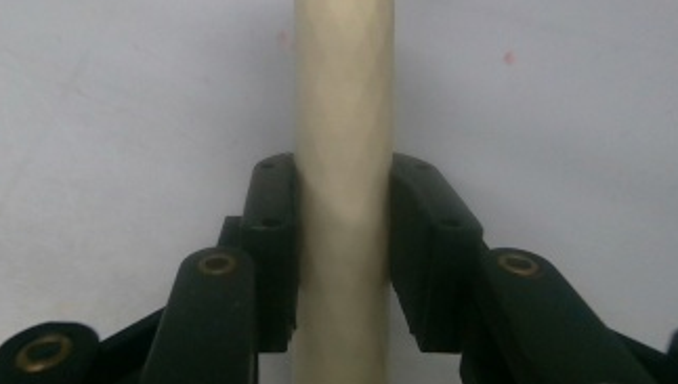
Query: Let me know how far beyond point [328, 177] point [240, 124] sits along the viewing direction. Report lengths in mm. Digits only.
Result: 50
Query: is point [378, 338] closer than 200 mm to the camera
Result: Yes
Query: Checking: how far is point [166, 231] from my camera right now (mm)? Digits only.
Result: 130
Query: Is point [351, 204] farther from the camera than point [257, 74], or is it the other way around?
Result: point [257, 74]
